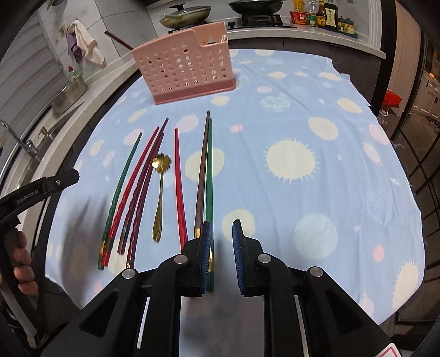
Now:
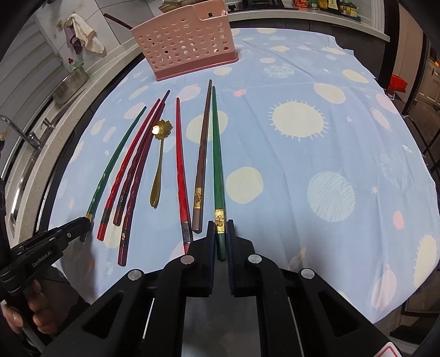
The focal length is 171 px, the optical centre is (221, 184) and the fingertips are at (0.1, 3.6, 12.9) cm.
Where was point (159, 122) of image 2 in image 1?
[158, 155]
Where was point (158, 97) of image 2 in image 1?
[157, 125]
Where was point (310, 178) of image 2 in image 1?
[297, 221]
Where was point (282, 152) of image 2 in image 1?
[273, 195]
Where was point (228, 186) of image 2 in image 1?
[224, 228]
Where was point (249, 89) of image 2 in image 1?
[245, 124]
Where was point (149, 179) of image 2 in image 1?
[150, 214]
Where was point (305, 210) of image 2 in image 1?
[290, 250]
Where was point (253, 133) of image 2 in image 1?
[247, 174]
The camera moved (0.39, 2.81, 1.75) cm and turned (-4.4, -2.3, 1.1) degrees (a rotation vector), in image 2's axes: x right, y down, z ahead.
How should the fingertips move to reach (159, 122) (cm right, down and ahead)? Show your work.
Match in image 1: (158, 155)
Lens distortion: too large to triangulate
Depth ≈ 20.5 cm
Right of the camera ≈ -8.2 cm
Down from the camera ≈ -8.2 cm
Offset = (right, down, depth) - fingertips = (-8.2, -8.2, 20.5) - (0.1, 3.6, 12.9) = (-8.3, -11.8, 7.6) cm
Between the fingers? no
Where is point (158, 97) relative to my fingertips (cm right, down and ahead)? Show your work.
Match in image 1: (157, 125)
Lens distortion: too large to triangulate
Depth ≈ 26.6 cm
Right of the camera ≈ -11.4 cm
Down from the camera ≈ -15.8 cm
Offset = (right, down, depth) - fingertips = (-11.4, -15.8, 26.6) - (0.1, 3.6, 12.9) = (-11.5, -19.4, 13.7) cm
Between the fingers? no
